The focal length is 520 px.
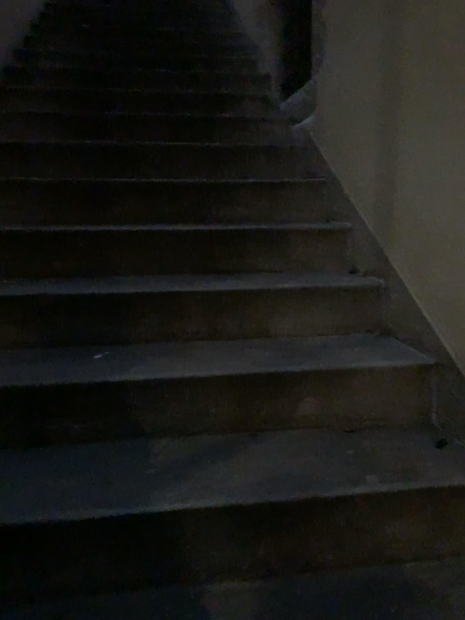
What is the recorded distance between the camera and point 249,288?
170 centimetres

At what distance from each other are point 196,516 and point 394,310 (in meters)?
0.96

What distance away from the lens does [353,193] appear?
80.2 inches

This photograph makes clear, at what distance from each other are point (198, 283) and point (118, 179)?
2.73 feet

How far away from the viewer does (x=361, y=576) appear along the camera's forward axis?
1.11 metres

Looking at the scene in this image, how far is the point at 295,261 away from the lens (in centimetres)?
198

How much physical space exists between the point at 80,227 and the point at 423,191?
3.93 ft

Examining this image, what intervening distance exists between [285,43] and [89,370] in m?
2.71

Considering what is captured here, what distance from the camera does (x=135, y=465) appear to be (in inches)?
48.3

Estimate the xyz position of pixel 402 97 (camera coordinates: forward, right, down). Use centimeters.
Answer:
(159, 52, -63)

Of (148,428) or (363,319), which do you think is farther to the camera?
(363,319)

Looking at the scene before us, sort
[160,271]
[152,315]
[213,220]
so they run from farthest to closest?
1. [213,220]
2. [160,271]
3. [152,315]

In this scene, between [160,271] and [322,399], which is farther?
[160,271]

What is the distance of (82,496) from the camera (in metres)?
1.09

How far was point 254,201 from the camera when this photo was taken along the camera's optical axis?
2273 mm

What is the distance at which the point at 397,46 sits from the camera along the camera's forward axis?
1.61 metres

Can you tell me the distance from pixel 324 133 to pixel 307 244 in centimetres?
64

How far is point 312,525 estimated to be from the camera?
112cm

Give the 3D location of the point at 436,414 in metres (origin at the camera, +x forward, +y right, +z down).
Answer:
(1.44, 0.57, 0.31)

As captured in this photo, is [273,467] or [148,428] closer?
[273,467]

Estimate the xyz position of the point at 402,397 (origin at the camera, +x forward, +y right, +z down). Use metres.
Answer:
(1.46, 0.48, 0.27)

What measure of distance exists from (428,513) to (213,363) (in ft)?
2.13

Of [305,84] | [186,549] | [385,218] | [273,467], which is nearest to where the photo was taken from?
[186,549]
